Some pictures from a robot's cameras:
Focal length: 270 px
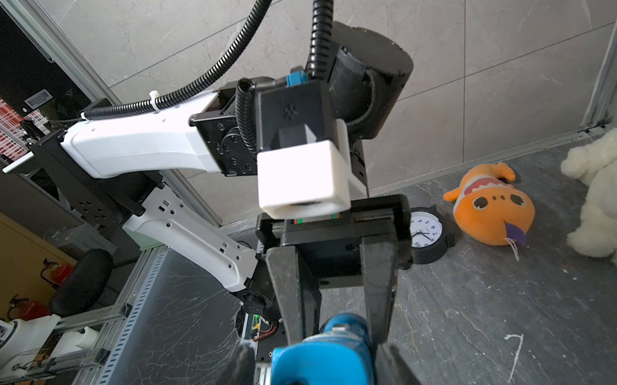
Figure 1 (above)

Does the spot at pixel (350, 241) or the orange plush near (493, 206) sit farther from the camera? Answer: the orange plush near (493, 206)
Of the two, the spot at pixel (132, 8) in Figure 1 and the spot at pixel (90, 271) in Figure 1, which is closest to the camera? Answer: the spot at pixel (132, 8) in Figure 1
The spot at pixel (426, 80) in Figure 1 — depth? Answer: 573mm
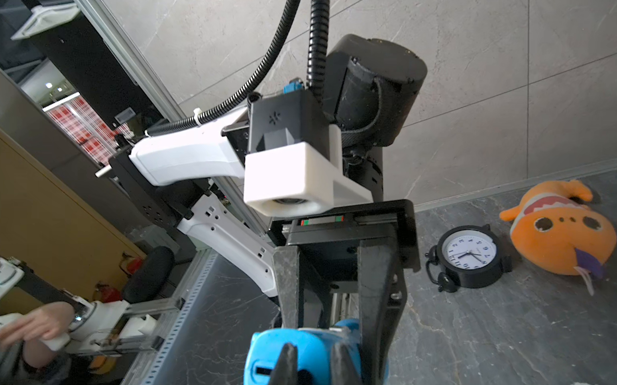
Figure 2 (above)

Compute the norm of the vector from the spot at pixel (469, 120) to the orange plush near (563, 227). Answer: 278mm
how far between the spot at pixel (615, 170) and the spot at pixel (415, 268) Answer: 593mm
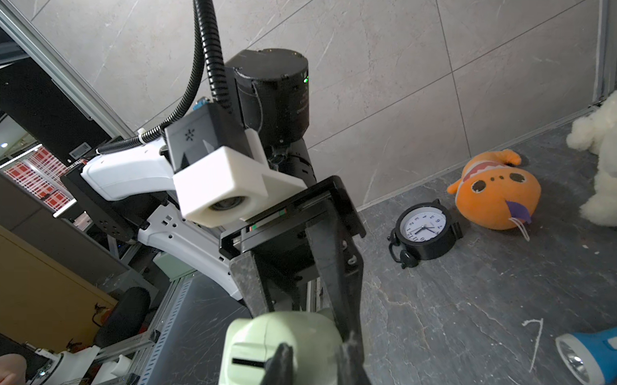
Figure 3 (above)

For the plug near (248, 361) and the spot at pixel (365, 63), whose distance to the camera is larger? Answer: the spot at pixel (365, 63)
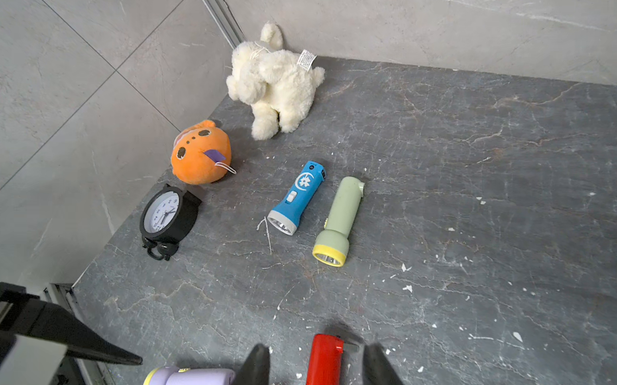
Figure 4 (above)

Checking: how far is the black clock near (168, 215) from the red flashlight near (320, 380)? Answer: 399mm
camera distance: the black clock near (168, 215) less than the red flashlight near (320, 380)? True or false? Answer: false
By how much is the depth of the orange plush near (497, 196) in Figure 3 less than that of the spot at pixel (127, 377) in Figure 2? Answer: 276mm
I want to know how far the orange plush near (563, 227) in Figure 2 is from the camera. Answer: 366mm
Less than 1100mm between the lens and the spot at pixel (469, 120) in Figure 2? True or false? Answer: true
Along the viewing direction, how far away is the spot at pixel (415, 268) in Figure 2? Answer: 176mm
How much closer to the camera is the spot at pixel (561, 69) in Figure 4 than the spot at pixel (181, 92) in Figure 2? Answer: 286mm
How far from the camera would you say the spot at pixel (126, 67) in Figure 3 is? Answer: 604mm
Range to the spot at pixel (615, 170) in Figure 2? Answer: 479mm
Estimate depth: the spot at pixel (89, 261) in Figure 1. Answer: 1123mm
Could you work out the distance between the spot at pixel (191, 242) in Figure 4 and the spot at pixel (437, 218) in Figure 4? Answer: 424mm
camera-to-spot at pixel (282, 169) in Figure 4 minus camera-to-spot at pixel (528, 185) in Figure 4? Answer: 183mm
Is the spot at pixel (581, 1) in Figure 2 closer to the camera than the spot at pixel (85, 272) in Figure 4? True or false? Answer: true
